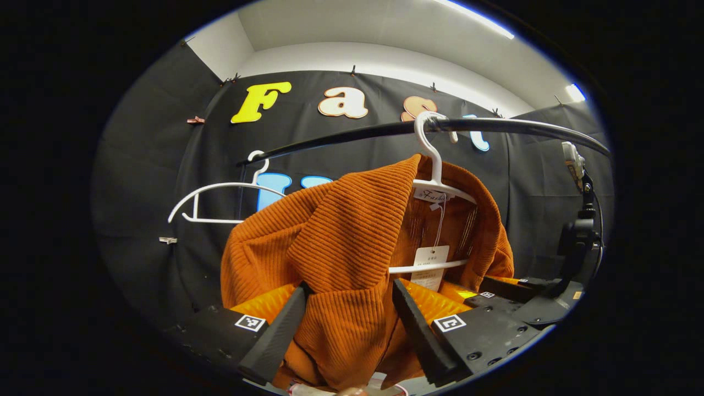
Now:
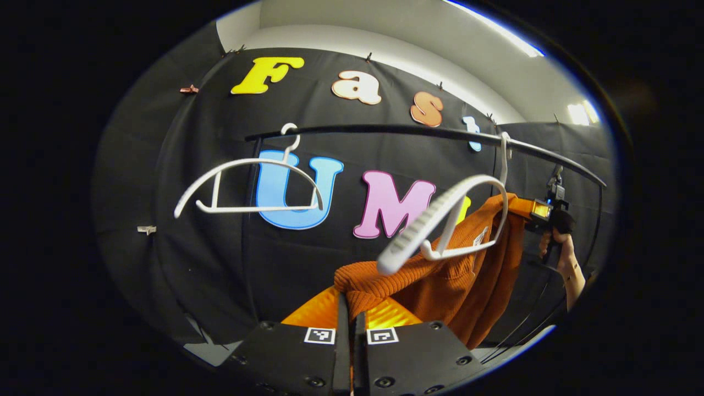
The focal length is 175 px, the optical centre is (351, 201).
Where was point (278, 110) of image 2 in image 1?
[271, 134]
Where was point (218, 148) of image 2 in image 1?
[226, 172]
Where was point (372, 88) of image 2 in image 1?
[357, 102]
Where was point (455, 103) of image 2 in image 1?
[452, 102]
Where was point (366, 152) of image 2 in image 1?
[356, 166]
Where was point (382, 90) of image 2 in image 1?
[369, 102]
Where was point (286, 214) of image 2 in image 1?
hidden
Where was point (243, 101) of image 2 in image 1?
[242, 129]
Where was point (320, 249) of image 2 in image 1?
hidden
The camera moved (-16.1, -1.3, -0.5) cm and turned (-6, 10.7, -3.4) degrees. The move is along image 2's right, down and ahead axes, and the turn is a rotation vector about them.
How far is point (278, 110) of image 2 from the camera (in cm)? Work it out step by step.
Same point in image 1: (271, 134)
Lens distortion: too large to triangulate
Depth ≈ 57.0 cm
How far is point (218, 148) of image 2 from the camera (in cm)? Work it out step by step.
Same point in image 1: (226, 172)
Lens distortion: too large to triangulate
Depth ≈ 51.5 cm
